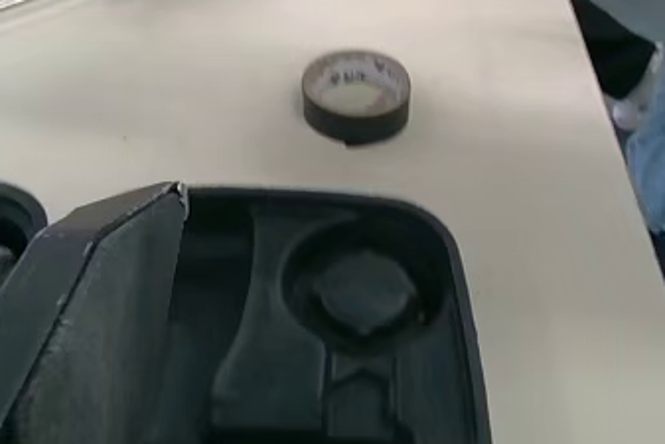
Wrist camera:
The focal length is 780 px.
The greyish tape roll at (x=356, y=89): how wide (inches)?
about 1.9in

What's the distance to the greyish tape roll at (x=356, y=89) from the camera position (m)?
about 0.358m

